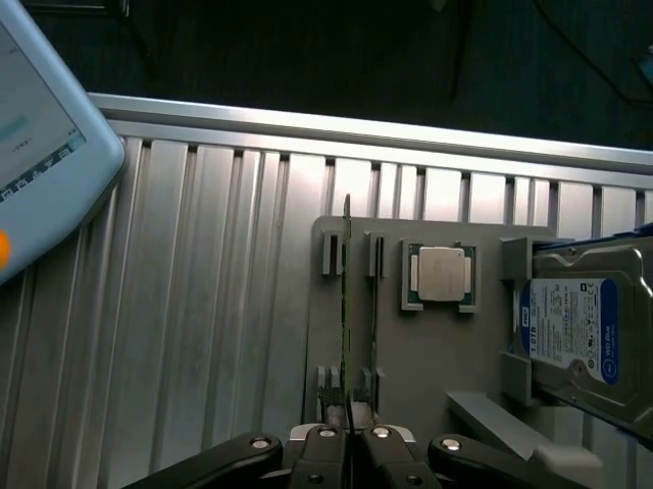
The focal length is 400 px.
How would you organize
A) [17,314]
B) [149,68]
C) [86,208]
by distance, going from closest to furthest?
[86,208] → [17,314] → [149,68]

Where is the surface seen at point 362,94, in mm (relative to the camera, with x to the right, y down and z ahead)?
(112, -472, 1216)

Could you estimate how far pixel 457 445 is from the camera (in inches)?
3.97

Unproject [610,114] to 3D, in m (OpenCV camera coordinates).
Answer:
(0.906, -0.429, 1.262)

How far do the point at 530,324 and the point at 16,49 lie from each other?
446 mm

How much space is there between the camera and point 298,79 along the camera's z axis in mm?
1211

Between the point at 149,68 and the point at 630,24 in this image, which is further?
the point at 630,24

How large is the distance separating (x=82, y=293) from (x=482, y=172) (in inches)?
14.06

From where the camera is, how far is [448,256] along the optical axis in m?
0.322

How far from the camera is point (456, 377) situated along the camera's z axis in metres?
0.327

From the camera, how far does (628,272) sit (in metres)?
0.211

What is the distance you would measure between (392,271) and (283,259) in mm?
91

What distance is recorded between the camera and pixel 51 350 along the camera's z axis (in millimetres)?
325

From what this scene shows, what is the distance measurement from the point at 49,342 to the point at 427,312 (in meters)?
0.310

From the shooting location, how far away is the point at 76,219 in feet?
0.980

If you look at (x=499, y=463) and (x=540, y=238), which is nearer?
(x=499, y=463)

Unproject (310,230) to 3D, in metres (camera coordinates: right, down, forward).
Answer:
(-0.013, -0.016, 0.342)

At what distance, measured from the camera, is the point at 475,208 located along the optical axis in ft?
1.143

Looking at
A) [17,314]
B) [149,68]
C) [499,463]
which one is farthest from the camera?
[149,68]

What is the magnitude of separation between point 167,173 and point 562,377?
1.101ft

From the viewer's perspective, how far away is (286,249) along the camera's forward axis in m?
0.340

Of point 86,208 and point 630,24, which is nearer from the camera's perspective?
point 86,208

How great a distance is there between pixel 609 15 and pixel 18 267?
1.711 m
